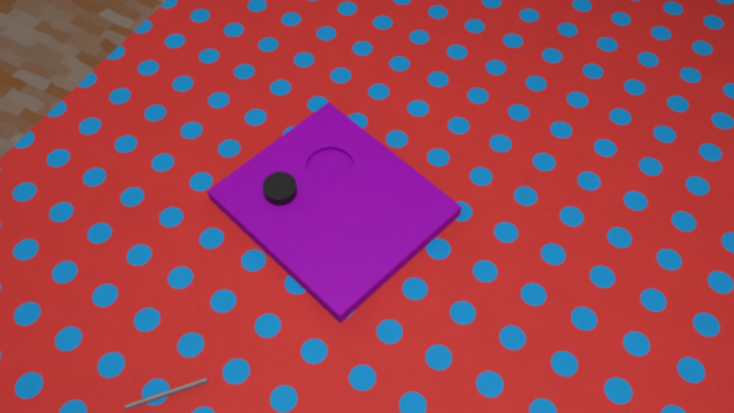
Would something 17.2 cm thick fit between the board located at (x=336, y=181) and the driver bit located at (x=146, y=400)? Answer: No
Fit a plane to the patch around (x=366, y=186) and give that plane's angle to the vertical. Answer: 90°
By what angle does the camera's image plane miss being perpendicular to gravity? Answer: 33°
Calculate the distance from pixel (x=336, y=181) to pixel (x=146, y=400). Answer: 24.2 cm
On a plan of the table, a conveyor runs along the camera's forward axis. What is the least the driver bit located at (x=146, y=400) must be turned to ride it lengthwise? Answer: 70°
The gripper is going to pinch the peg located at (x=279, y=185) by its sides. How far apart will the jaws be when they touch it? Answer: 2.9 cm
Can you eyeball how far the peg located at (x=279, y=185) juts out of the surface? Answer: 1.0 cm
